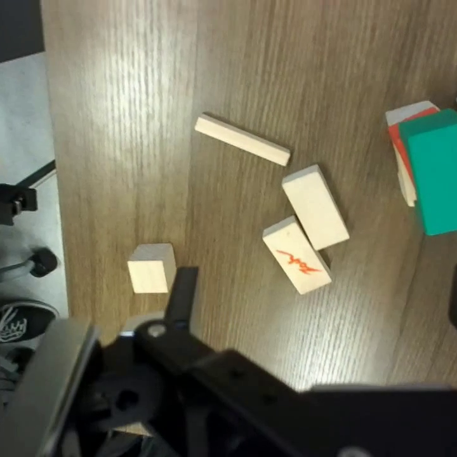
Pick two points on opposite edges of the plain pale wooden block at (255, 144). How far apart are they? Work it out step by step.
True size: about 7.1 cm
Opposite edges: (197, 121), (288, 158)
Size in the image = sqrt((288 - 197)^2 + (158 - 121)^2) = 98 px
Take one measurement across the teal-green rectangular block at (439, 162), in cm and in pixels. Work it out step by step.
True size: about 6.5 cm
Opposite edges: (430, 115), (454, 230)
Size in the image = sqrt((454 - 430)^2 + (230 - 115)^2) = 117 px
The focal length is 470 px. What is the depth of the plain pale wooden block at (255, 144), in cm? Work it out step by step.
Depth = focal length * true size / size in the image = 470 * 7.1 / 98 = 34.1 cm
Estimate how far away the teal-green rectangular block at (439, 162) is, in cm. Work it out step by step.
Depth = focal length * true size / size in the image = 470 * 6.5 / 117 = 26.1 cm
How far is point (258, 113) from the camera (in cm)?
33.5
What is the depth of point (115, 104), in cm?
34.2
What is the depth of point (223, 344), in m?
0.440
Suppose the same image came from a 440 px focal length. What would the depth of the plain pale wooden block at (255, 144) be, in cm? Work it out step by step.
Depth = focal length * true size / size in the image = 440 * 7.1 / 98 = 31.9 cm
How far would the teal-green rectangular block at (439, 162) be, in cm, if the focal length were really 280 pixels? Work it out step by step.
Depth = focal length * true size / size in the image = 280 * 6.5 / 117 = 15.6 cm
